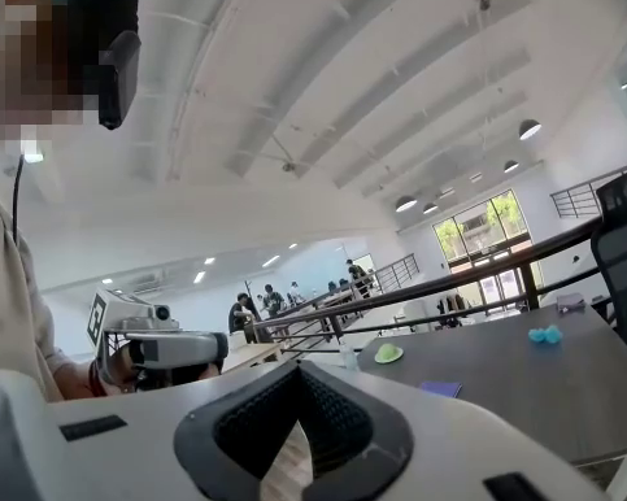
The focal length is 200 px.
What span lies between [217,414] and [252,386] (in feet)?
0.08

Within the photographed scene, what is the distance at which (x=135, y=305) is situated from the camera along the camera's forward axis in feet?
0.60

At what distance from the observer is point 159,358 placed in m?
0.14

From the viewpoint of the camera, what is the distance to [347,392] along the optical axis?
72 mm

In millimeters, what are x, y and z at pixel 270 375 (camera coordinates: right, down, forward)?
(-22, 64, 88)

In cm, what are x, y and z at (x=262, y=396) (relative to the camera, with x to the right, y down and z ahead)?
(-2.3, 6.7, 7.5)

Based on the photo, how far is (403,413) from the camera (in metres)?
0.05

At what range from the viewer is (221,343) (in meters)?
0.16

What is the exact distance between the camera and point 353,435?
0.199ft

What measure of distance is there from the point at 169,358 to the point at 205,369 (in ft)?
0.12

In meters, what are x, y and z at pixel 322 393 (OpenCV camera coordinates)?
(0.005, 0.071, 0.083)

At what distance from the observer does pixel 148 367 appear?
13.5 cm

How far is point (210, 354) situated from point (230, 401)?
0.11m

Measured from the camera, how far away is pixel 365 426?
0.06 metres

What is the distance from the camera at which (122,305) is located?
167 mm

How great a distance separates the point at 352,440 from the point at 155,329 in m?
0.24
